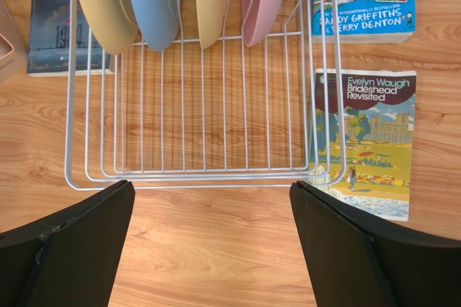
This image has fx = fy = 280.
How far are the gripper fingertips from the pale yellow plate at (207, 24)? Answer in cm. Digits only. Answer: 21.0
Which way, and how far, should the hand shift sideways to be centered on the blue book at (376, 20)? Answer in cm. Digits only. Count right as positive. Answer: 22.7
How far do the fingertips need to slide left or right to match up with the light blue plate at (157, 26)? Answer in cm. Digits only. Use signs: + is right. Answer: -5.7
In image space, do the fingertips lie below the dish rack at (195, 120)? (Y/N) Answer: Y
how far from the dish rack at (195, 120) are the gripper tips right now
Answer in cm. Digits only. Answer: 27.8
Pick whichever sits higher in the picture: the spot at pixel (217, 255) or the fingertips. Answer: the fingertips
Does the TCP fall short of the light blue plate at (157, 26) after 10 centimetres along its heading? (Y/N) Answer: Y
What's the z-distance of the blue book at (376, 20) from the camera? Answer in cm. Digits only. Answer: 37.3
